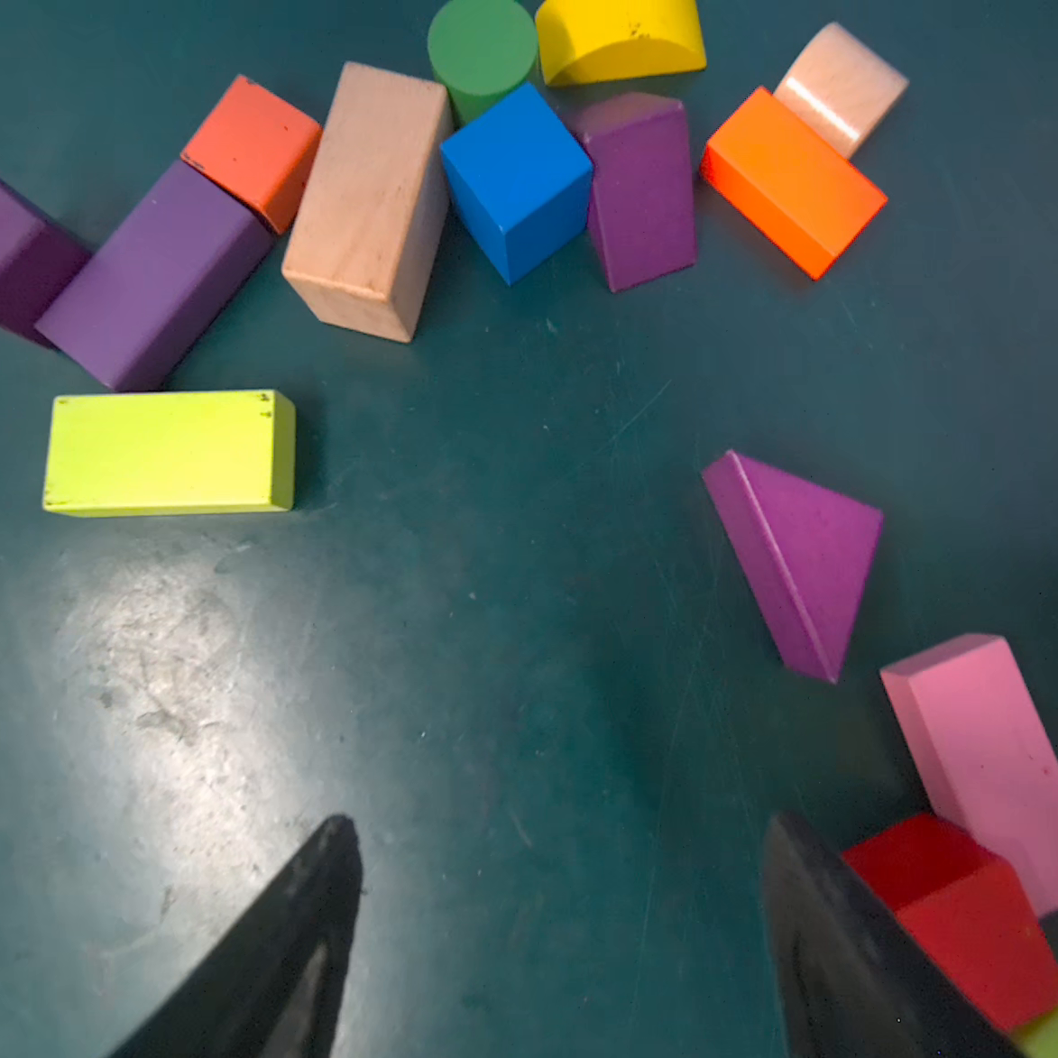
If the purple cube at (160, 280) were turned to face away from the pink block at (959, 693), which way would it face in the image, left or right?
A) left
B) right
A
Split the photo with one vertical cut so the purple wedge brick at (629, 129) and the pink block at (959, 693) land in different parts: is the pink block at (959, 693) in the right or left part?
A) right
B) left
A
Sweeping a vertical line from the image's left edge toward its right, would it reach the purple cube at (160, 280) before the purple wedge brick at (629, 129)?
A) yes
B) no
A
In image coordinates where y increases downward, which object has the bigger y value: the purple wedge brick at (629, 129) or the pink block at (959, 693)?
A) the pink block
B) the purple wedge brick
A
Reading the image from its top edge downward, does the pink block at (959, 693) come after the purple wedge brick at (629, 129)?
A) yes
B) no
A
